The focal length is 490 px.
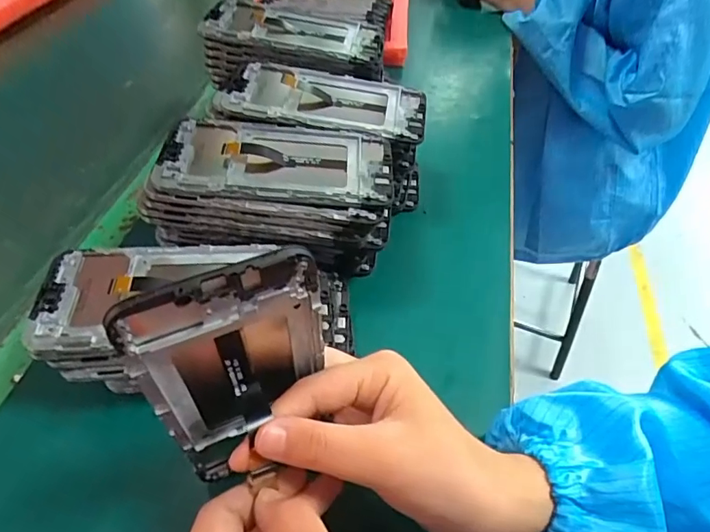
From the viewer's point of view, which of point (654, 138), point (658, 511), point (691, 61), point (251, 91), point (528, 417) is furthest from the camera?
point (654, 138)

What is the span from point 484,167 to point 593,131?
284 mm

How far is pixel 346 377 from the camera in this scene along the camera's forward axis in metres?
0.22

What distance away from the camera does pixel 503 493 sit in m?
0.21

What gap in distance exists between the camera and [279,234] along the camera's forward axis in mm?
330

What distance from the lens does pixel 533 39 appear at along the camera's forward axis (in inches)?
24.93

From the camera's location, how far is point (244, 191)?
1.041 ft

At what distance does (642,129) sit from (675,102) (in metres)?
0.05

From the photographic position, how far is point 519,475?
0.22m

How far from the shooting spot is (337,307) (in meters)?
0.33

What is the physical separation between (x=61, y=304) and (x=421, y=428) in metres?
0.22

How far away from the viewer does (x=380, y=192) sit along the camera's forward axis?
1.080 ft

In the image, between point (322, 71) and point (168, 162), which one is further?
point (322, 71)

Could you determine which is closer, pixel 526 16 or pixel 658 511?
pixel 658 511

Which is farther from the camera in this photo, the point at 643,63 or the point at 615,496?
the point at 643,63

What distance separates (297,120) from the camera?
37.4 cm

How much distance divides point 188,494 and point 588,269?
0.86m

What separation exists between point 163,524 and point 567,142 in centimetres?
71.2

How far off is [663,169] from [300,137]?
63.5 cm

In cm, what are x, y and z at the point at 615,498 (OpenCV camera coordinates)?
(11.6, 10.3, 21.7)

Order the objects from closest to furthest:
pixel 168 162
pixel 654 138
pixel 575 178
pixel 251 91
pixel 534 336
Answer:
pixel 168 162
pixel 251 91
pixel 654 138
pixel 575 178
pixel 534 336

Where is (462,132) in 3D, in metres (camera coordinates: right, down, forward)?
(0.117, -0.144, 0.528)

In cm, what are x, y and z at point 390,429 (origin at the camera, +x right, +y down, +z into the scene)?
(1.5, 7.0, 20.9)
